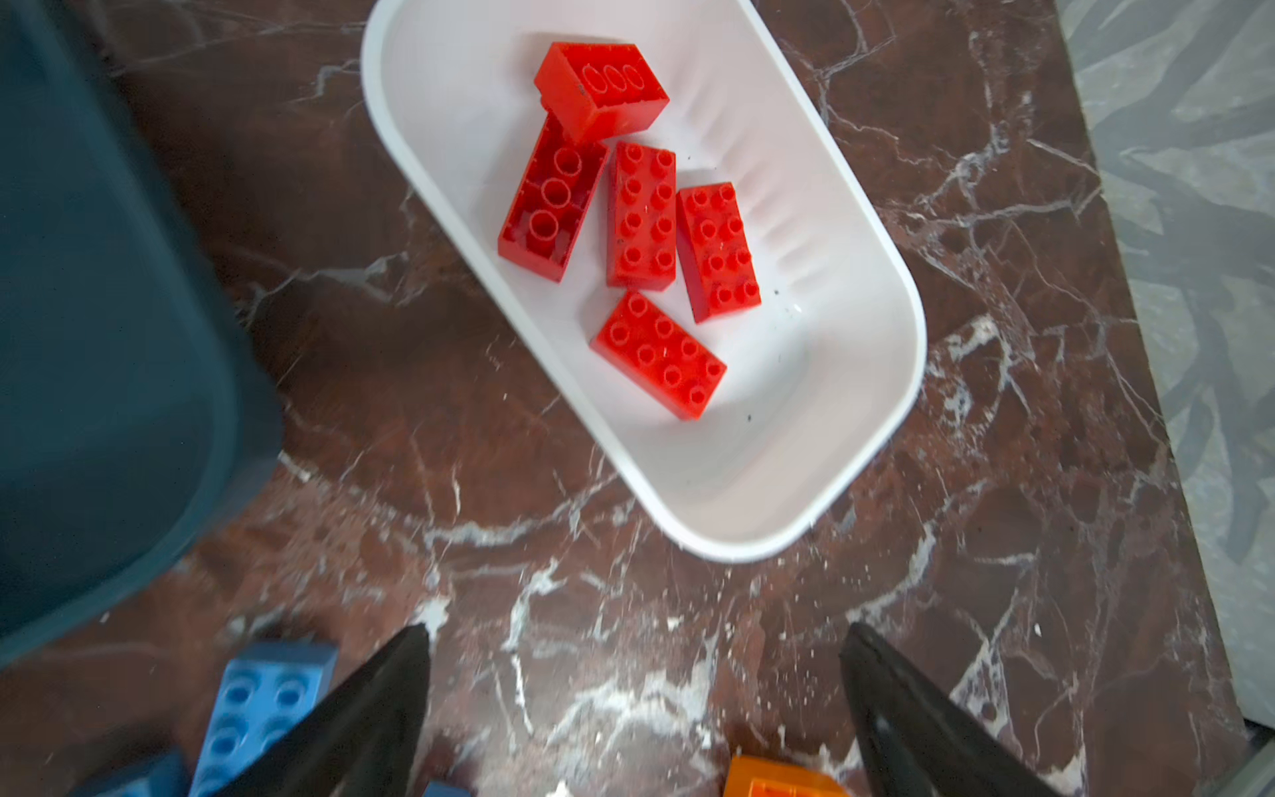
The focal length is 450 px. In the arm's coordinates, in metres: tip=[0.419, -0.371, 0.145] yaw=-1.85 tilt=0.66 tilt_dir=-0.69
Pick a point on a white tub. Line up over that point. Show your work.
White tub: pixel (862, 427)
Going straight down, the gripper lands at: (552, 544)
Gap right in the picture ≈ 0.134 m
Gap up in the picture ≈ 0.051 m
Picture right, in the arm's axes = (cos(yaw), sin(yaw)) = (cos(-1.85), sin(-1.85)) = (-0.276, -0.961)
Picture up, in the arm's axes = (-sin(yaw), cos(yaw)) = (0.961, -0.276)
Move = gap right × picture right + gap up × picture up = 0.134 × (-0.276, -0.961) + 0.051 × (0.961, -0.276) = (0.012, -0.143) m
Target = tip + move = (0.419, -0.371) + (0.012, -0.143) = (0.431, -0.514) m
Distance to move = √(0.012² + (-0.143)²) = 0.144 m
Lined up before the move (within 0.02 m)? 0.144 ≥ 0.02, so no
